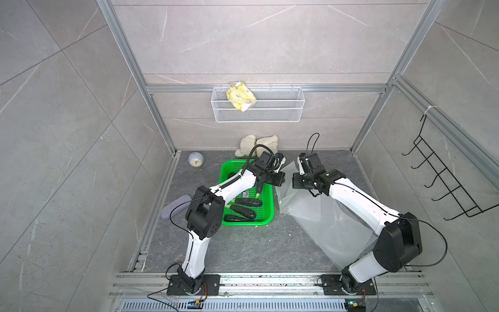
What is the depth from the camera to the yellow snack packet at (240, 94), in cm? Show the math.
Edges: (230, 85), (249, 104)
Actual size: about 12.2 cm
Size in the image = sqrt((249 - 230)^2 + (104 - 85)^2) = 27 px
Focal length: about 190 px
Distance from the camera = focal length * actual size / size in the image = 190 * 12.2 / 27 = 85.9 cm
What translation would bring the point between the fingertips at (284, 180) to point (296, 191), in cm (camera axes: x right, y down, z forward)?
3.9, 4.2, -8.0
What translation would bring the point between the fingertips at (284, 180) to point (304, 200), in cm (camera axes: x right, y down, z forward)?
11.0, 10.6, 5.5
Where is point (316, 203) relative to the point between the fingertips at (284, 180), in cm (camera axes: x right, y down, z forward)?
17.0, 12.2, 5.1
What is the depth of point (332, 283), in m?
0.749
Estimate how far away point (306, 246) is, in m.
0.849
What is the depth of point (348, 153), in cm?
124.4
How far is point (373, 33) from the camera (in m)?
0.777
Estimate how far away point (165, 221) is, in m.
0.923
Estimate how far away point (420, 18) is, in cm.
73.4
